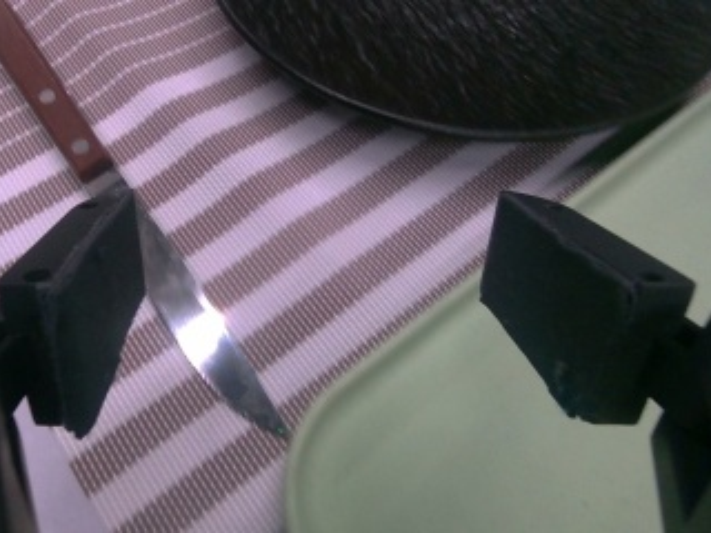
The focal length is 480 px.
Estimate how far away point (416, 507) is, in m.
0.127
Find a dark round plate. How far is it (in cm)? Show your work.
Location: (492, 56)
Edge pixels: (287, 69), (709, 69)
Apparent span = 709 - 287 = 422 px
Real span ≈ 14.2 cm
Depth = focal length · real span / apparent span = 480 · 14.2 / 422 = 16.2 cm
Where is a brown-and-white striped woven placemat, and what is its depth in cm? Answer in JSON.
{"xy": [347, 243], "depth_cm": 16.0}
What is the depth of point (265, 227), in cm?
16.2
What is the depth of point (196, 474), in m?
0.134
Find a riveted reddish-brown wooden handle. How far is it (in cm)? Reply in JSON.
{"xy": [61, 118], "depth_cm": 17.3}
